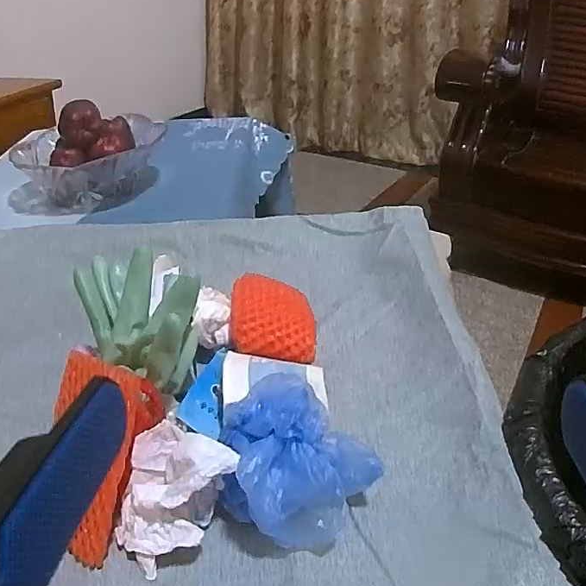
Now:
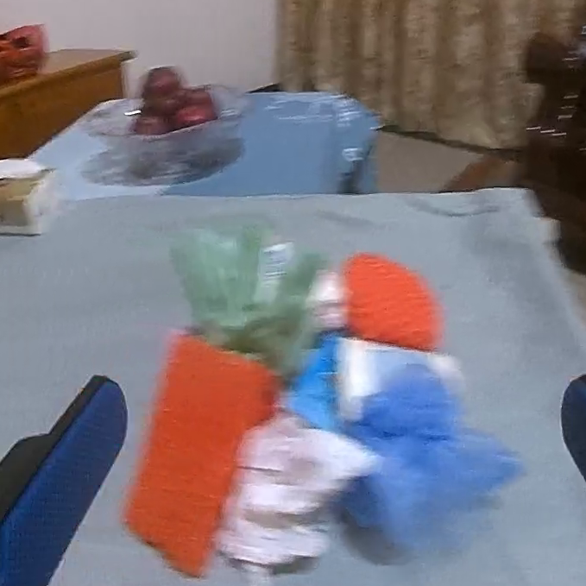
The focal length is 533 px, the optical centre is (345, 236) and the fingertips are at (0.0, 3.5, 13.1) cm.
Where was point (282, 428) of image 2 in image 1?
[164, 433]
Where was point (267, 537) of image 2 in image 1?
[155, 531]
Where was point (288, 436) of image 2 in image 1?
[169, 440]
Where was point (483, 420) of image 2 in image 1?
[363, 427]
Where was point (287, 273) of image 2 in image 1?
[169, 294]
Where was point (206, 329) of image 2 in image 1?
[102, 347]
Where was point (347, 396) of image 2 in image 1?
[224, 404]
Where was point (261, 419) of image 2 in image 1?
[148, 426]
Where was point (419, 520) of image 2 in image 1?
[287, 516]
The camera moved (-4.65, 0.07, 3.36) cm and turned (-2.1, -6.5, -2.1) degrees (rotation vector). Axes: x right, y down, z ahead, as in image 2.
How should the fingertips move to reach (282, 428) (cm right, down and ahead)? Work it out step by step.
In image 1: (164, 433)
Lens distortion: too large to triangulate
Estimated depth ~ 27.8 cm
Right of the camera ~ -3.5 cm
Down from the camera ~ 10.6 cm
From the fingertips = (right, down, depth) - fingertips = (-3.5, 10.6, 27.8) - (0.0, 3.5, 13.1) = (-3.5, 7.1, 14.7) cm
If I closed now, would that point be between the fingertips? no
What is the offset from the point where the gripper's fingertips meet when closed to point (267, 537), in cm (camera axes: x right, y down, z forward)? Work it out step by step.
In image 1: (155, 531)
Lens distortion: too large to triangulate
Estimated depth ~ 25.5 cm
Right of the camera ~ -4.3 cm
Down from the camera ~ 16.4 cm
From the fingertips = (right, down, depth) - fingertips = (-4.3, 16.4, 25.5) - (0.0, 3.5, 13.1) = (-4.3, 12.9, 12.4) cm
If I closed now, would that point be between the fingertips? no
